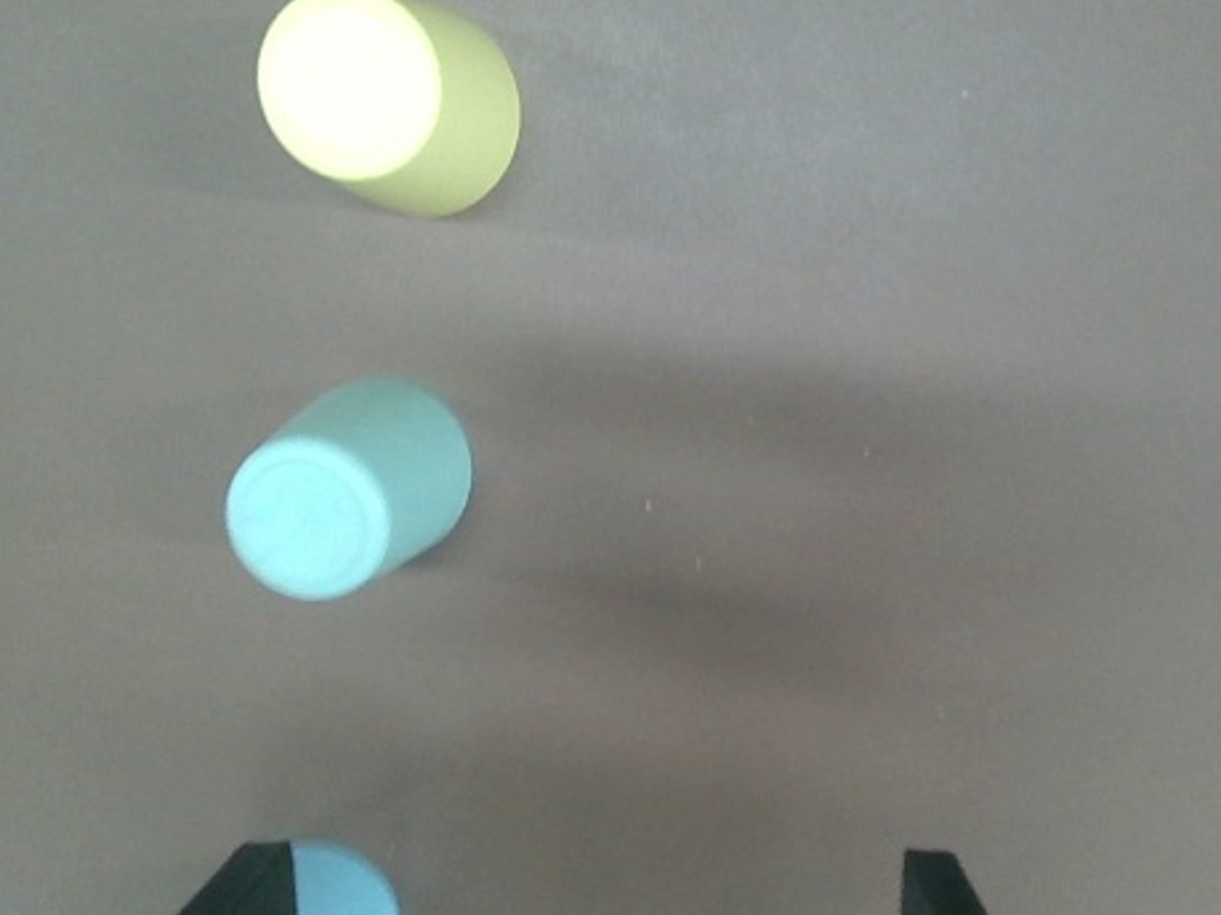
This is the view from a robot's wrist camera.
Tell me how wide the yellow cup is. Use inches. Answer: Just about 2.4 in.
